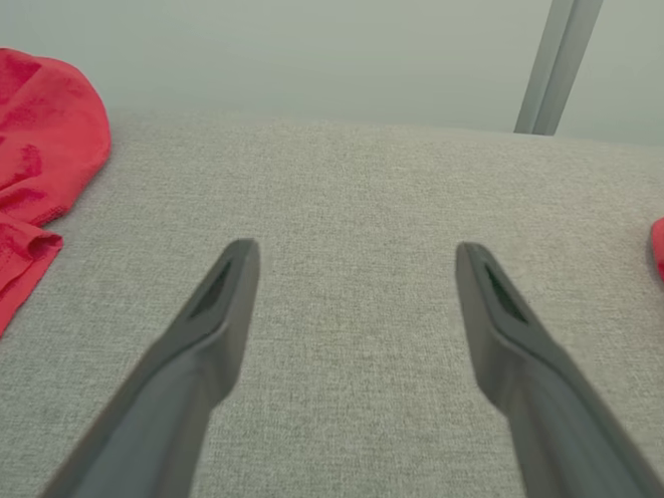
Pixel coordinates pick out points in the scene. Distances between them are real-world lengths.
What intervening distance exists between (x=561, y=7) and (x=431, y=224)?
21.65 inches

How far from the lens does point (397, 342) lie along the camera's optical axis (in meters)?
0.238

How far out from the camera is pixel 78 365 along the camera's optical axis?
219 millimetres

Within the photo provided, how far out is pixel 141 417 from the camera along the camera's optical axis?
0.224ft

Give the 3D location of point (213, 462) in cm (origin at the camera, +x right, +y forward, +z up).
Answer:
(-4.6, 19.2, -8.3)

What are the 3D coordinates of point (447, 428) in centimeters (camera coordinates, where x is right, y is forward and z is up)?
(4.9, 20.8, -7.6)

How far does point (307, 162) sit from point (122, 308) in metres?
0.183

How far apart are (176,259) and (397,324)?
0.126 m

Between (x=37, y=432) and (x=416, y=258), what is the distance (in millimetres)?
202

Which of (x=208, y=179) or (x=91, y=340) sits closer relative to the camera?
(x=91, y=340)

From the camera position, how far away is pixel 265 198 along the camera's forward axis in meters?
0.328

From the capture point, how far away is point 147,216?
30.4cm

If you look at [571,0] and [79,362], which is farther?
[571,0]

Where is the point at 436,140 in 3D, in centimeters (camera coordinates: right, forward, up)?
(9.5, 44.1, 9.9)

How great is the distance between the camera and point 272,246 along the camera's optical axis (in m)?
0.288

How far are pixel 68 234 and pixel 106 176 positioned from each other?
0.069m

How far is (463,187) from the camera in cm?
35.9

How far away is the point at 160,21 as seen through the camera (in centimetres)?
67.9

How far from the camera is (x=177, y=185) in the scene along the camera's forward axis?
0.335 m

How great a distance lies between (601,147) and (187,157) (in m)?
0.385

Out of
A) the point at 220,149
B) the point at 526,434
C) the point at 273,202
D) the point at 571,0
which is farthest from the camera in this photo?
the point at 571,0

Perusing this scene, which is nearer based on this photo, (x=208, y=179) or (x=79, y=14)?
(x=208, y=179)

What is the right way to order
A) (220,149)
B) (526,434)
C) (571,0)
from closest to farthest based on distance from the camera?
1. (526,434)
2. (220,149)
3. (571,0)
